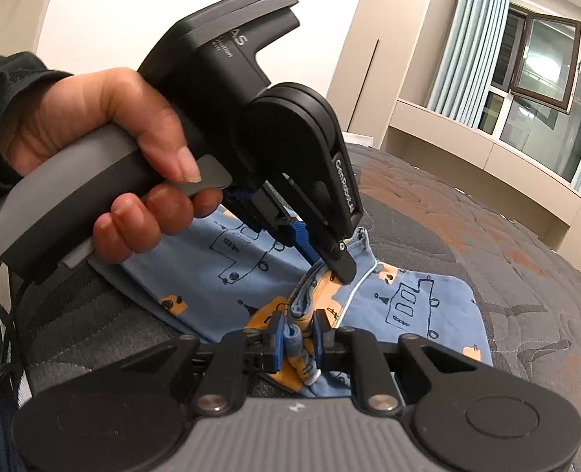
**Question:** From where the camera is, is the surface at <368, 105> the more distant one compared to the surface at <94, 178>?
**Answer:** Yes

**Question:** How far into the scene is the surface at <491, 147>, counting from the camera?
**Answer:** Its depth is about 53.6 in.

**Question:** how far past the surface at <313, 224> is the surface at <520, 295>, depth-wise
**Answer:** My estimate is 7.5 in.

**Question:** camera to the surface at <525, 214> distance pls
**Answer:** Depth: 62.9 in.

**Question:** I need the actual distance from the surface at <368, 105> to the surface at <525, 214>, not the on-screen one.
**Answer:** Roughly 54.8 in in a straight line.

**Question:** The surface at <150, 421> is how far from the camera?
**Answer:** Estimated at 1.8 in.

